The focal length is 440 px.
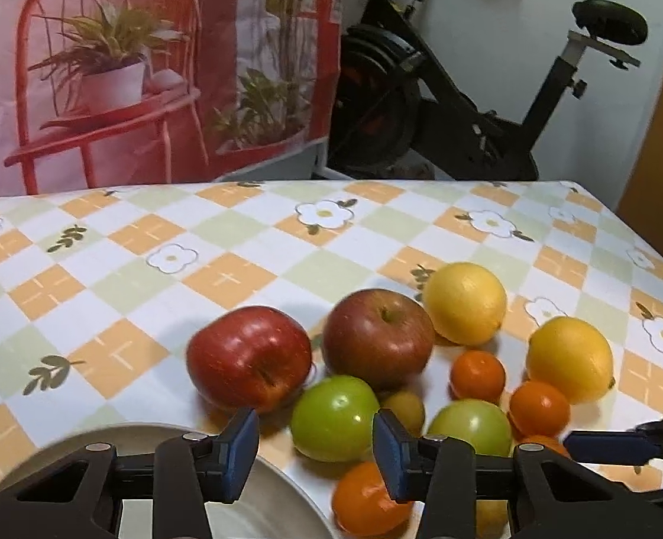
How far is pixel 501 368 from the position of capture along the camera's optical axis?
26.2 centimetres

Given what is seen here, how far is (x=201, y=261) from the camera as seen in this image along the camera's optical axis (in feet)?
1.187

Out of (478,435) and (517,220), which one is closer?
(478,435)

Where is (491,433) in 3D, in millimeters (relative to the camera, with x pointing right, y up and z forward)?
(82, -81, 203)

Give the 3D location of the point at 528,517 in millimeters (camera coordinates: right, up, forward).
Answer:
(37, -44, 67)

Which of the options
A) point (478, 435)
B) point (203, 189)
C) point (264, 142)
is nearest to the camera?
point (478, 435)

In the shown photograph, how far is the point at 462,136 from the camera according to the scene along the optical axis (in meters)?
1.243

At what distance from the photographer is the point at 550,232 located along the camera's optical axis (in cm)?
46.2

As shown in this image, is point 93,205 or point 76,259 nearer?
point 76,259

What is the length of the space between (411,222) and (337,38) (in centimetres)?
97.6

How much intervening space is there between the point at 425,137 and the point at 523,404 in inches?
47.59

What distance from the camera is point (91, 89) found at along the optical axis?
0.701 metres

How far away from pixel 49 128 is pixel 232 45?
0.467 meters

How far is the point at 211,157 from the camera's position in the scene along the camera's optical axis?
1.041m

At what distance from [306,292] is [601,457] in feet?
0.784

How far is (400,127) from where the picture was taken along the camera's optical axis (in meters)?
1.335

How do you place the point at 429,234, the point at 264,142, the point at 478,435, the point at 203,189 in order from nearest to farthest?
the point at 478,435 < the point at 429,234 < the point at 203,189 < the point at 264,142

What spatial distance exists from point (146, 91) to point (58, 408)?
760 millimetres

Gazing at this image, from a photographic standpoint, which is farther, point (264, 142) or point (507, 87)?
point (507, 87)

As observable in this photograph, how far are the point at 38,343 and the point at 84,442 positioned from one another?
0.122 metres

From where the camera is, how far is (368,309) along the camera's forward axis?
0.248 metres

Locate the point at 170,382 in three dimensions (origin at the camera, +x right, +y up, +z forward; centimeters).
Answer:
(-10.1, -7.0, 26.0)

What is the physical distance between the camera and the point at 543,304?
1.168ft
